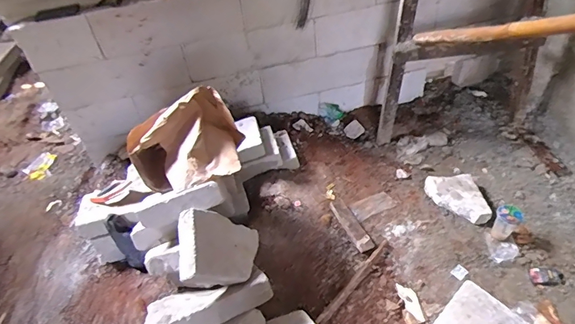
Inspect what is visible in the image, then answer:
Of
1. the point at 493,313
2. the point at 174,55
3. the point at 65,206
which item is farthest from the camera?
the point at 65,206

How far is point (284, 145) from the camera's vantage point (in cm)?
181.5

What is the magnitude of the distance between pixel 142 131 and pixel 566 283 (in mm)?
1561

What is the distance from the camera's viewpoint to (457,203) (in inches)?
66.19

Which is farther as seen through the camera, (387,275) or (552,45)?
(552,45)

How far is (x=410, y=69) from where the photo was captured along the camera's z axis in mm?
2096

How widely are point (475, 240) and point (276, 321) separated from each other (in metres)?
0.86

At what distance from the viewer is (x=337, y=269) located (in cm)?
151.9

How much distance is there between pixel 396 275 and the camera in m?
1.53

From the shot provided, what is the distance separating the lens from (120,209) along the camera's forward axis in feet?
4.86

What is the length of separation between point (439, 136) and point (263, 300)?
1.25m

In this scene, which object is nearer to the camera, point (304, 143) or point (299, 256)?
point (299, 256)

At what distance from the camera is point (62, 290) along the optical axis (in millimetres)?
1538

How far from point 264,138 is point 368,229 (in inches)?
21.94

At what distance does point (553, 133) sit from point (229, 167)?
1.53m

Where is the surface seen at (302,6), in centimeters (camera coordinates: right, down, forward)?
(6.2, -63.9, 167.5)

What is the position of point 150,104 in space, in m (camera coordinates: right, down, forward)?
(-0.636, -0.265, 1.887)

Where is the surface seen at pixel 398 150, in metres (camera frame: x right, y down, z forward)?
(0.535, -0.056, 1.962)

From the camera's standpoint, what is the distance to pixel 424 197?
1778mm

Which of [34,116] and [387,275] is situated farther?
[34,116]

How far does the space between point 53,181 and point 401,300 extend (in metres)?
1.75

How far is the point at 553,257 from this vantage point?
153.1cm

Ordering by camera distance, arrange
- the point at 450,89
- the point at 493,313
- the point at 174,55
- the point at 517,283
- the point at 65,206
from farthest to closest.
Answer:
the point at 450,89 → the point at 65,206 → the point at 174,55 → the point at 517,283 → the point at 493,313
